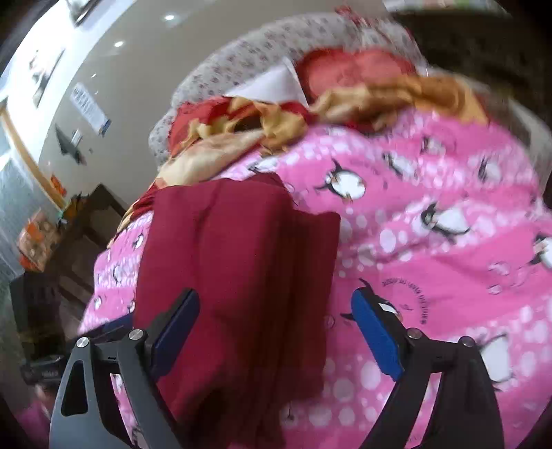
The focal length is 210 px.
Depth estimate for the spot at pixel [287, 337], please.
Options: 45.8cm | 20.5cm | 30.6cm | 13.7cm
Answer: 13.7cm
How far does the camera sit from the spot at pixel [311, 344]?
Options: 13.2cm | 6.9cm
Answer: 13.2cm
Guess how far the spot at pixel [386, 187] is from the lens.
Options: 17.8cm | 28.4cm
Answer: 17.8cm
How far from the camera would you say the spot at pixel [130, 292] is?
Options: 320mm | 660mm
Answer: 320mm
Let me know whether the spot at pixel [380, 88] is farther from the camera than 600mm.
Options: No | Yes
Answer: No
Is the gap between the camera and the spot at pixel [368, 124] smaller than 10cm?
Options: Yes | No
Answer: No
